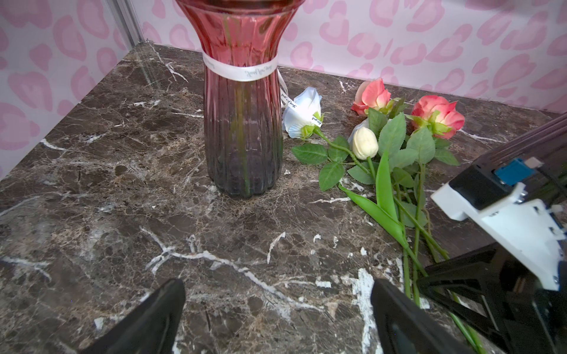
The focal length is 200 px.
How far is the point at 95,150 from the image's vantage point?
0.959 feet

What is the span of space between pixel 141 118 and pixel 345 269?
38.1cm

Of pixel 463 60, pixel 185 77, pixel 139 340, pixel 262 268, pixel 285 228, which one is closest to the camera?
pixel 139 340

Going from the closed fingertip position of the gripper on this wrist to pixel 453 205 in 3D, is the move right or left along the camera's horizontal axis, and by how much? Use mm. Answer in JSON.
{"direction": "right", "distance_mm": 150}

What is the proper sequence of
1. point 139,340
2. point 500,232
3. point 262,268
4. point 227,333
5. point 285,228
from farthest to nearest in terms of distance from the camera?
point 285,228, point 262,268, point 227,333, point 500,232, point 139,340

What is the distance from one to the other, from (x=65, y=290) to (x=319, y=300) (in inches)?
10.39

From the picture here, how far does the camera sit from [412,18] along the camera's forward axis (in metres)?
0.403

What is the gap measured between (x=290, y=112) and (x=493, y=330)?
0.280 m

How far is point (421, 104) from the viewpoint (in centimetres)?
35.8

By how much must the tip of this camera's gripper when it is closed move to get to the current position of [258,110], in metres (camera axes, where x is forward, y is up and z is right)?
(0.083, 0.106, -0.017)

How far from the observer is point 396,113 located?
13.63 inches

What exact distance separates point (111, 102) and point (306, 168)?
1.161ft

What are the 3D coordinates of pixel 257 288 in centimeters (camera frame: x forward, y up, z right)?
(22.0, -11.6, -2.2)

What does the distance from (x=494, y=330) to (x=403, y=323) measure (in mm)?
154

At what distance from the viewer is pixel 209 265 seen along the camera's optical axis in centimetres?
22.7

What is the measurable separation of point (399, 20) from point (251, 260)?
0.513 metres

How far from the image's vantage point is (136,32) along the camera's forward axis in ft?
1.497

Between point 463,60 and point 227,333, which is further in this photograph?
point 463,60

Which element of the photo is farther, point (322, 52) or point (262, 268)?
point (322, 52)

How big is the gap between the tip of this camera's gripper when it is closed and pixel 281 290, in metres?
0.144

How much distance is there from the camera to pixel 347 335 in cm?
20.6

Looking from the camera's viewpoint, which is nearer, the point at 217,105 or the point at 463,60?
the point at 217,105

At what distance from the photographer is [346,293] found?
22.7 centimetres

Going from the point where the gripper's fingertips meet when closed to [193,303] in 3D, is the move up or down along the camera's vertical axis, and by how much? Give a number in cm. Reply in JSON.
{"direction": "down", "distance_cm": 7.3}

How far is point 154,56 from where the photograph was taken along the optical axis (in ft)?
1.428

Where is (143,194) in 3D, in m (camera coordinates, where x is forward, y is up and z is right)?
(0.265, -0.022, -0.178)

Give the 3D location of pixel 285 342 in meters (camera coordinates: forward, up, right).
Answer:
(0.198, -0.155, 0.009)
